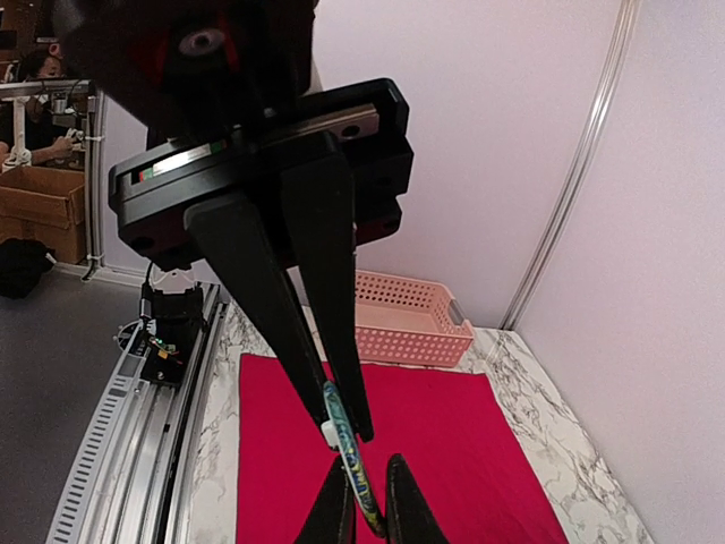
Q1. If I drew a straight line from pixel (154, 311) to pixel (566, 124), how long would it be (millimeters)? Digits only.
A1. 888

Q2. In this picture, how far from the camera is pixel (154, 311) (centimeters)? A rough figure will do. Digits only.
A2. 52

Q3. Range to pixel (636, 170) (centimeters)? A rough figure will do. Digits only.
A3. 63

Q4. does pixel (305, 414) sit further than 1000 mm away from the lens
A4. No.

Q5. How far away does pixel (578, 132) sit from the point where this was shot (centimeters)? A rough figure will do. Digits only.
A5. 75

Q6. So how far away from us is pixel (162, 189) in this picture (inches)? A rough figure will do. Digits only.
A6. 4

